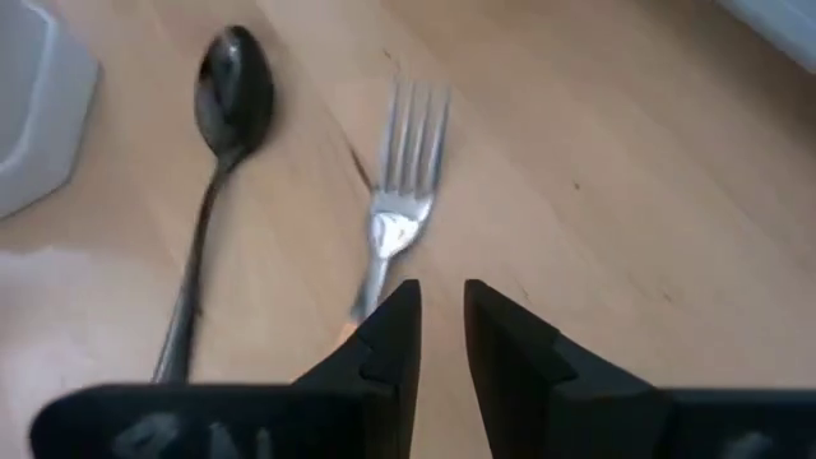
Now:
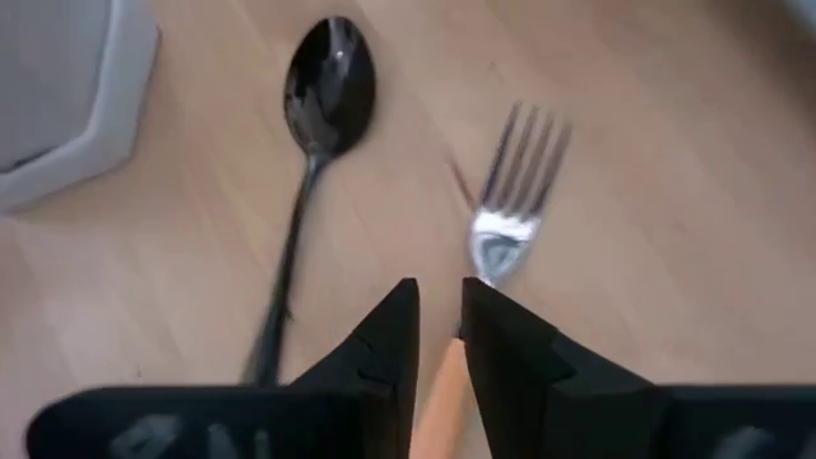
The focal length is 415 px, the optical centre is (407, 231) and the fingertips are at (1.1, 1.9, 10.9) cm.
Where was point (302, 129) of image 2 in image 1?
[210, 133]
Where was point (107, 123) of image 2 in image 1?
[39, 142]
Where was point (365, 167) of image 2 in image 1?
[273, 164]
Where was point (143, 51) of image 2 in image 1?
[81, 84]
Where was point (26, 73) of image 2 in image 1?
out of view
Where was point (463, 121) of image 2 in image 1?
[359, 109]
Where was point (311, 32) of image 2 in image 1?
[213, 44]
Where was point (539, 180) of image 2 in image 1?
[431, 155]
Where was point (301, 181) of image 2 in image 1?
[212, 183]
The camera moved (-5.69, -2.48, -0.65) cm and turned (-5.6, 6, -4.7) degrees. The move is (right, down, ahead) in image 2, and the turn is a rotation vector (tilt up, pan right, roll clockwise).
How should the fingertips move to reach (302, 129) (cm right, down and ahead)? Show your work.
Match in image 1: (210, 133)
Lens distortion: small
With the camera's turn undone = (210, 133) rotated by (5.6, -6, 4.7) degrees = (158, 62)
Disparity in x = 158 - 302 = -144 px
Pixels from centre = 158 - 407 = -249 px
Depth = (focal length * move right - pixels from centre * move ahead) / disparity = (415 * (-5.69) - (-249) * (-0.65)) / (-144) = (-2361.35 - 161.85) / (-144) = -2523.2 / (-144) = 17.5 cm
Right of the camera = (x - centre x) * depth / focal length = (302 - 407) * 17.5 / 415 = -4.4 cm
Down from the camera = (y - centre y) * depth / focal length = (129 - 231) * 17.5 / 415 = -4.3 cm
Offset = (right, down, depth) - fingertips = (-4.4, -4.3, 17.5) - (1.1, 1.9, 10.9) = (-5.5, -6.2, 6.6) cm
Is that point where the fingertips would close? no
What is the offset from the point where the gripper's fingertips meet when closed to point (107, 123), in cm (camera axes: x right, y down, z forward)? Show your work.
Match in image 1: (39, 142)
Lens distortion: small
With the camera's turn undone = (39, 142) rotated by (5.6, -6, 4.7) degrees = (-49, 49)
Disparity in x = -49 - 107 = -156 px
Pixels from centre = -49 - 407 = -456 px
Depth = (focal length * move right - pixels from centre * move ahead) / disparity = (415 * (-5.69) - (-456) * (-0.65)) / (-156) = (-2361.35 - 296.4) / (-156) = -2657.75 / (-156) = 17.0 cm
Right of the camera = (x - centre x) * depth / focal length = (107 - 407) * 17.0 / 415 = -12.3 cm
Down from the camera = (y - centre y) * depth / focal length = (123 - 231) * 17.0 / 415 = -4.4 cm
Offset = (right, down, depth) - fingertips = (-12.3, -4.4, 17.0) - (1.1, 1.9, 10.9) = (-13.4, -6.3, 6.1) cm
Is that point where the fingertips would close? no
